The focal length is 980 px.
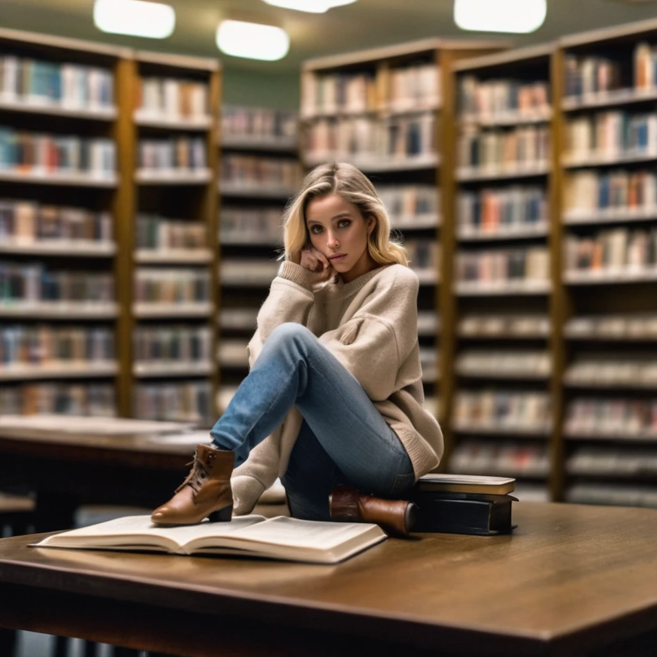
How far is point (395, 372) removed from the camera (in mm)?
1785

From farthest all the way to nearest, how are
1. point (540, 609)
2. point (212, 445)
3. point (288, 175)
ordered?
point (288, 175) → point (212, 445) → point (540, 609)

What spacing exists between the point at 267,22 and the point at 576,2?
2004 mm

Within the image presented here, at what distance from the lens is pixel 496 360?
550 centimetres

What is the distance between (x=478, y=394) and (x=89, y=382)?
2.24m

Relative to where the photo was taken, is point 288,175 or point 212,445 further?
point 288,175

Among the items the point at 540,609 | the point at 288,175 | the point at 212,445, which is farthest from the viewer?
the point at 288,175

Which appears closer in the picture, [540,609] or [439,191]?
[540,609]

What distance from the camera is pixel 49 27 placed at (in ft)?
22.2

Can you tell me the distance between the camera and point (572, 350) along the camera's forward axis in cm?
532

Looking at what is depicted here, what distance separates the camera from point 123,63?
552 centimetres

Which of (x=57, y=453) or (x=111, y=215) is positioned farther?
(x=111, y=215)

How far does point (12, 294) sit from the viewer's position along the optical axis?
5.27 meters

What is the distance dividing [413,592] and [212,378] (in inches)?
188

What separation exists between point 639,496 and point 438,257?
5.59ft

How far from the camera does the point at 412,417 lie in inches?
72.3

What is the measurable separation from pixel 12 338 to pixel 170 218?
4.20ft

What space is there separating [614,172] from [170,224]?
2.52m

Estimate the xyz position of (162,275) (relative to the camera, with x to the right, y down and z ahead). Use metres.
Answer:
(-0.97, -0.31, 5.73)

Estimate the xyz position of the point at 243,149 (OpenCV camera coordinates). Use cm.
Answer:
(-56, -118, 647)

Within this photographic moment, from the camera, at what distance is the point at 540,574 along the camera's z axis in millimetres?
1334

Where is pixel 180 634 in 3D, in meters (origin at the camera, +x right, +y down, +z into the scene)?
(-0.19, 0.40, 1.29)

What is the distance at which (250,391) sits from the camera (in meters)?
1.59
